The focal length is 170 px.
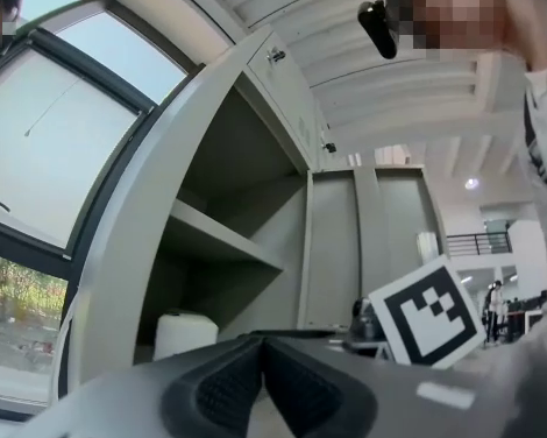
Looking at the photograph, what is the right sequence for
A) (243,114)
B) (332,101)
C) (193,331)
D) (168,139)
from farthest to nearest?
(332,101)
(243,114)
(193,331)
(168,139)

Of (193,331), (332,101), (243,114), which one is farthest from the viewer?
(332,101)

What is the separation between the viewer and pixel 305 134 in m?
0.423

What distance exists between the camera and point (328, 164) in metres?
0.542

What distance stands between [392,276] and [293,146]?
29.9 cm

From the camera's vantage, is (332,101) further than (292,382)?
Yes

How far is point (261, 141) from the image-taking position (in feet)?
1.176

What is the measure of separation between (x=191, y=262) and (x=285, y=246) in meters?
0.322

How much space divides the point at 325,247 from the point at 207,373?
29.2 centimetres

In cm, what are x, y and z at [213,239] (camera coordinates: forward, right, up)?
(21.4, -7.6, -2.5)

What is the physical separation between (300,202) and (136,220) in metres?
0.340

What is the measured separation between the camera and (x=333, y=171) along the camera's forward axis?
380mm

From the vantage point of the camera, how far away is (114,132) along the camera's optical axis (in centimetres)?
60.2

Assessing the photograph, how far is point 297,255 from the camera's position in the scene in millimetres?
333

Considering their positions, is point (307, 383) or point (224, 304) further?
point (224, 304)

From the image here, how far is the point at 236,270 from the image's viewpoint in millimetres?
395

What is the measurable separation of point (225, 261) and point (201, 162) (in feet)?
0.873

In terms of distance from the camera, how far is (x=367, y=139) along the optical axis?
1.671 m

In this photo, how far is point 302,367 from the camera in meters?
0.063

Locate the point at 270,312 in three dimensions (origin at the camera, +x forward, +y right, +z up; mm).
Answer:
(302, -3, -177)

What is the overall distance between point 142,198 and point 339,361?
140mm

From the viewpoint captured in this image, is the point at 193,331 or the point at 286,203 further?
the point at 286,203

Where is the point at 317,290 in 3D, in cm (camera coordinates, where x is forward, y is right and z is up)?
(28.1, 7.7, -12.1)
